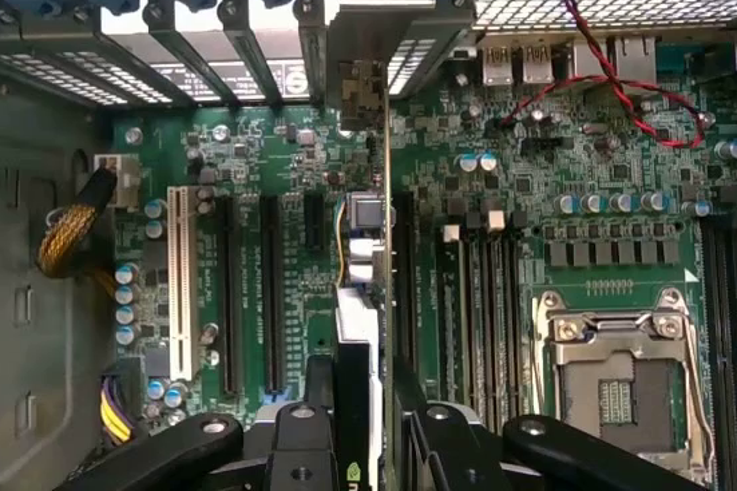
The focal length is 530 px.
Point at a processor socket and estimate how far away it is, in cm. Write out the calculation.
Location: (613, 383)
Endpoints: (537, 390), (699, 384)
Size in pixels = √((699 - 537)² + (390 - 384)²) = 162 px
Physical size ≈ 7.4 cm
Distance from the camera = focal length × physical size / size in pixels = 530 × 7.4 / 162 = 24.2 cm
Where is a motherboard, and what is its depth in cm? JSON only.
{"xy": [520, 155], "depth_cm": 24.6}
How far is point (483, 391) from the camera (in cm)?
24.0
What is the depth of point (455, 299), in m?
0.243
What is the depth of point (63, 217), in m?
0.183
